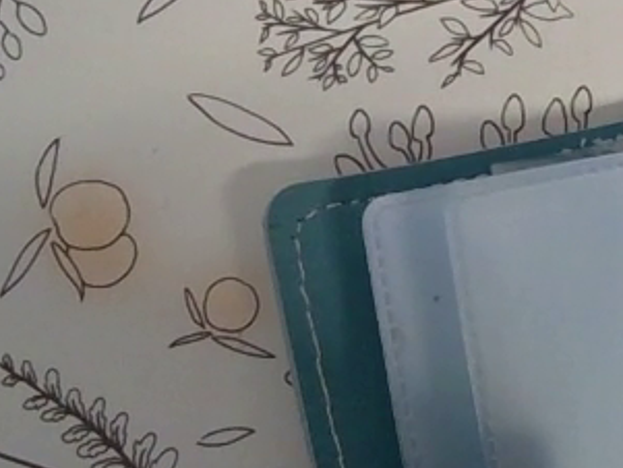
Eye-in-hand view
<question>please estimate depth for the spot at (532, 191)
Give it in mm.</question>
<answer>111 mm</answer>
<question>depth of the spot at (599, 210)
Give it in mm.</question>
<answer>110 mm</answer>
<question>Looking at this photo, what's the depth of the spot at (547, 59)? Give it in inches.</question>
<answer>4.5 in</answer>
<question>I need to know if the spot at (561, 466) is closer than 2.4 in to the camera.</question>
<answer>Nope</answer>
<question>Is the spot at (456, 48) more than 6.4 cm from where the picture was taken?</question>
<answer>Yep</answer>
